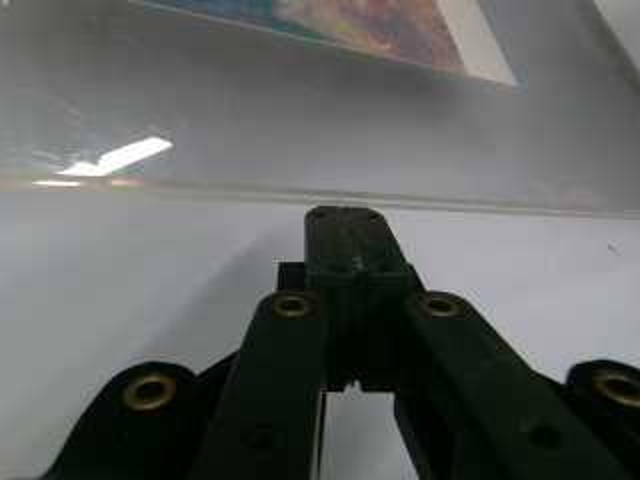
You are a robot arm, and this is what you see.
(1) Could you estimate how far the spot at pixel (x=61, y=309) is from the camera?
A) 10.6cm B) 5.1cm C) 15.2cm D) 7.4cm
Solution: A) 10.6cm
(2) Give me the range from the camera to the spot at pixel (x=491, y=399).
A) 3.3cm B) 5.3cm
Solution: B) 5.3cm
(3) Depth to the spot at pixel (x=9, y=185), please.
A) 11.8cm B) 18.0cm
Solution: A) 11.8cm
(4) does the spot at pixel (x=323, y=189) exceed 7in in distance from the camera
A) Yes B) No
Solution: B) No
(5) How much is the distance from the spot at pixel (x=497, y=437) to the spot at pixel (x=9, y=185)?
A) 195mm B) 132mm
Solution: B) 132mm
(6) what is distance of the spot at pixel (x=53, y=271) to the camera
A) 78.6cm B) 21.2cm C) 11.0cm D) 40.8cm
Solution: C) 11.0cm
